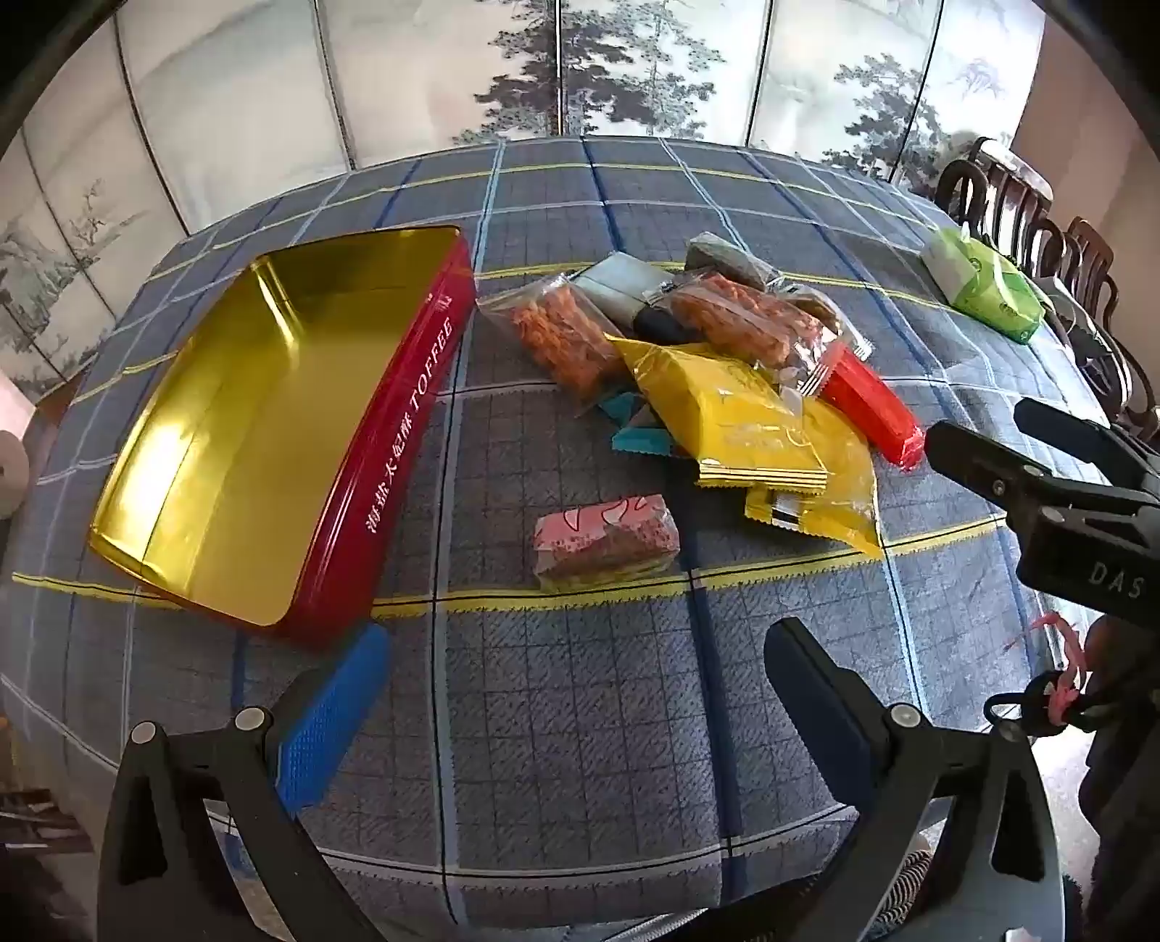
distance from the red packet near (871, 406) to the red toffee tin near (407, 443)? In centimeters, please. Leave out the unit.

22.9

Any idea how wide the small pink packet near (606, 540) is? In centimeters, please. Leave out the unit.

2.7

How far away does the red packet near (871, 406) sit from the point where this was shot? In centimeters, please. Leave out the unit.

19.2

